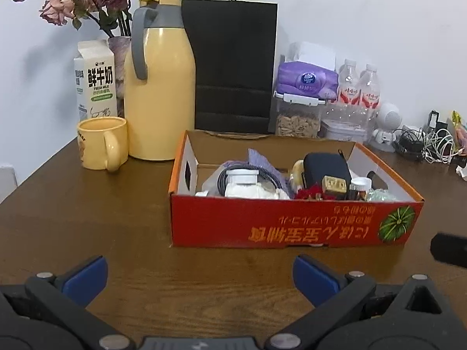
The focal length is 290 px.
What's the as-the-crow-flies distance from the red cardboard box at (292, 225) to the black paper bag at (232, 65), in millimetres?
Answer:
424 millimetres
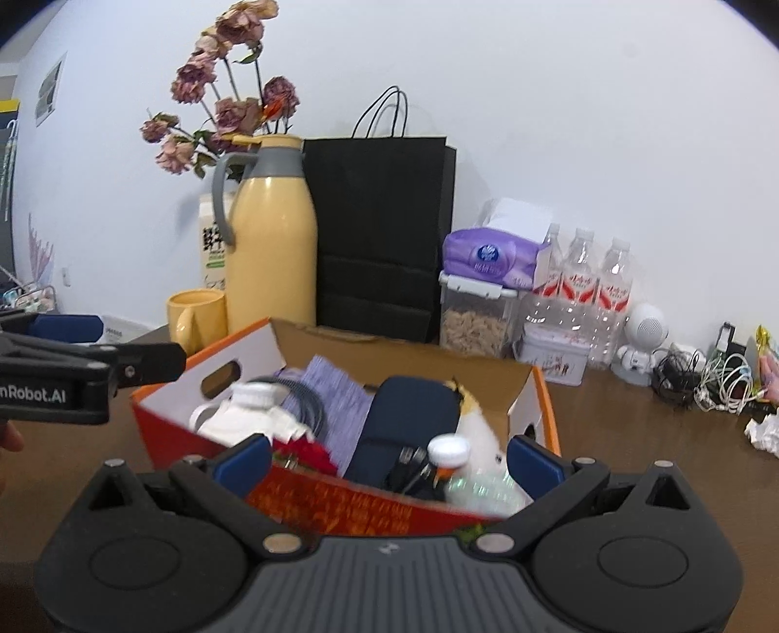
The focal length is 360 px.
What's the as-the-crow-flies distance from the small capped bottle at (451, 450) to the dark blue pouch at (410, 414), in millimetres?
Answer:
51 millimetres
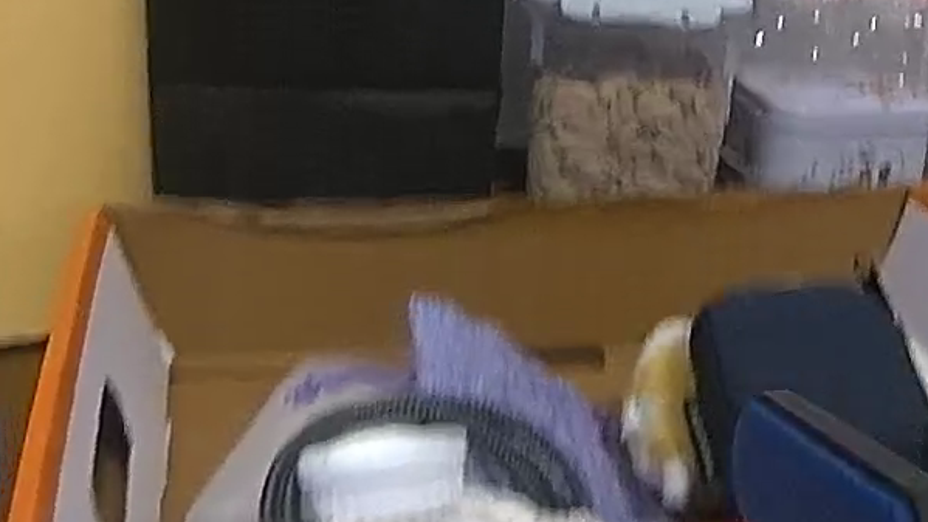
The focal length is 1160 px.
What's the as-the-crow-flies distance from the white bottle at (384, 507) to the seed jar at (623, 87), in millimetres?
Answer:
343 millimetres
